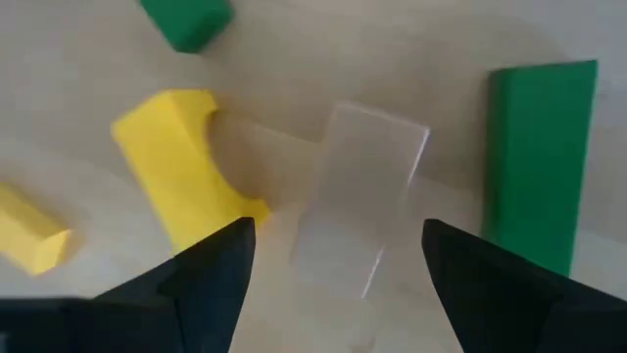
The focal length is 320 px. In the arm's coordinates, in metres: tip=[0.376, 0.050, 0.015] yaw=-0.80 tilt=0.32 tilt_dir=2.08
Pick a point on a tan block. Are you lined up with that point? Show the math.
Tan block: at (364, 191)
Going straight down, the gripper lands at: (344, 225)
Offset right in the image ≈ 0.006 m
Offset up in the image ≈ 0.014 m
Image right, in the arm's axes = (cos(yaw), sin(yaw)) = (cos(-0.80), sin(-0.80)) = (0.697, -0.717)
Image up, in the arm's axes = (-sin(yaw), cos(yaw)) = (0.717, 0.697)
Move = offset right × image right + offset up × image up = 0.006 × (0.697, -0.717) + 0.014 × (0.717, 0.697) = (0.014, 0.005) m
New position = tip + move = (0.376, 0.050) + (0.014, 0.005) = (0.390, 0.055) m
Length of the move = √(0.014² + 0.005²) = 0.015 m
Lined up (within 0.02 m)? 0.015 < 0.02, so yes
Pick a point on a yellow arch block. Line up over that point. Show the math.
Yellow arch block: at (177, 162)
Going straight down, the gripper lands at: (344, 225)
Offset right in the image ≈ -0.061 m
Offset up in the image ≈ 0.020 m
Image right, in the arm's axes = (cos(yaw), sin(yaw)) = (cos(-0.80), sin(-0.80)) = (0.697, -0.717)
Image up, in the arm's axes = (-sin(yaw), cos(yaw)) = (0.717, 0.697)
Move = offset right × image right + offset up × image up = -0.061 × (0.697, -0.717) + 0.020 × (0.717, 0.697) = (-0.028, 0.058) m
New position = tip + move = (0.376, 0.050) + (-0.028, 0.058) = (0.348, 0.108) m
Length of the move = √((-0.028)² + 0.058²) = 0.064 m
Lined up already (within 0.02 m)? 0.064 ≥ 0.02, so no
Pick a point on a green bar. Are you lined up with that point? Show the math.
Green bar: at (538, 147)
Going straight down, the gripper lands at: (344, 225)
Offset right in the image ≈ 0.057 m
Offset up in the image ≈ 0.030 m
Image right, in the arm's axes = (cos(yaw), sin(yaw)) = (cos(-0.80), sin(-0.80)) = (0.697, -0.717)
Image up, in the arm's axes = (-sin(yaw), cos(yaw)) = (0.717, 0.697)
Move = offset right × image right + offset up × image up = 0.057 × (0.697, -0.717) + 0.030 × (0.717, 0.697) = (0.061, -0.020) m
New position = tip + move = (0.376, 0.050) + (0.061, -0.020) = (0.437, 0.030) m
Length of the move = √(0.061² + (-0.020)²) = 0.064 m
Lined up (within 0.02 m)? 0.064 ≥ 0.02, so no
